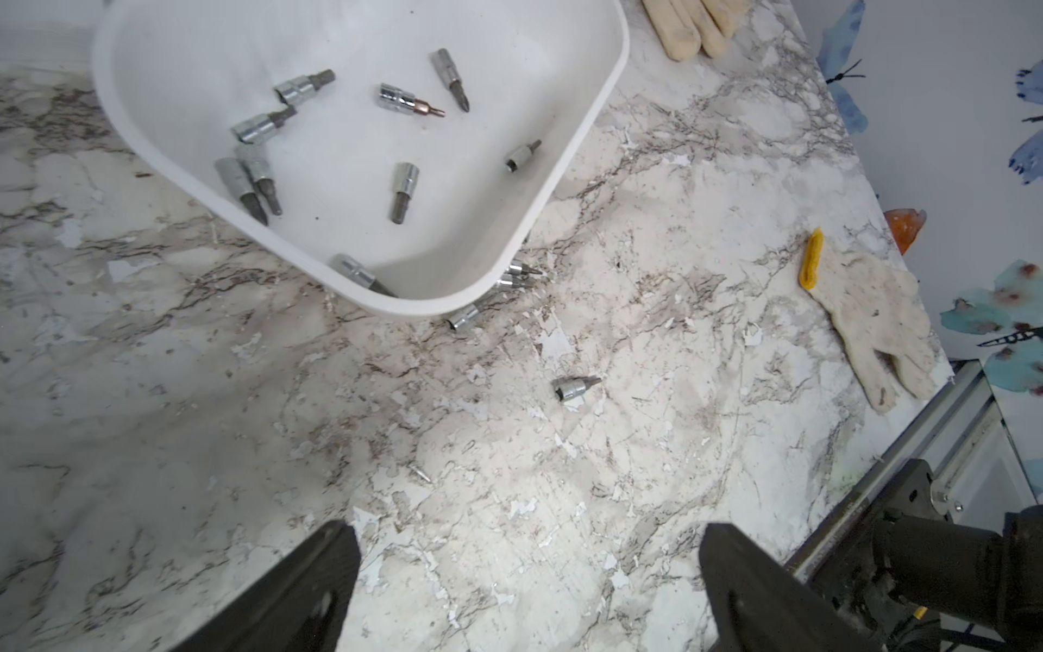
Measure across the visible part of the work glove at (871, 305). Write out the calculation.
Real span ≈ 18.4 cm
Edges: (839, 249), (926, 399)
Span in pixels = √((926 − 839)² + (399 − 249)²) = 173 px
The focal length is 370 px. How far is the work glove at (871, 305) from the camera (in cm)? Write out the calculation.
Depth = focal length × real span / span in pixels = 370 × 18.4 / 173 = 39.4 cm
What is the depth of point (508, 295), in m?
0.236
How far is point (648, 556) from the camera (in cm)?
23.8
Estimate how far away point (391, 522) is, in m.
0.188
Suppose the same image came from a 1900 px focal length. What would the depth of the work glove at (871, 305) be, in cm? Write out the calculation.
Depth = focal length × real span / span in pixels = 1900 × 18.4 / 173 = 202.1 cm
